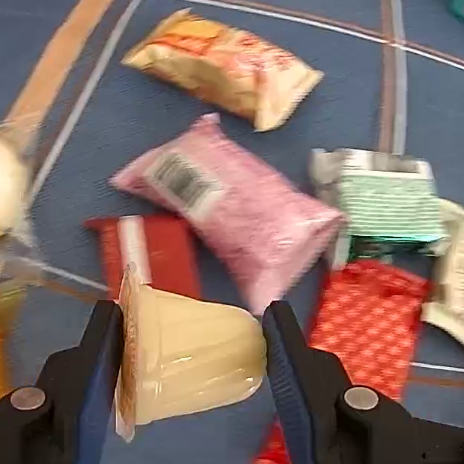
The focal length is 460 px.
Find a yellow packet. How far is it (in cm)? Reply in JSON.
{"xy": [229, 68], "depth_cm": 24.3}
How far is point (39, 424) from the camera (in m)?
0.071
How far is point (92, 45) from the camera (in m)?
0.301
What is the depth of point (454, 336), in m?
0.193
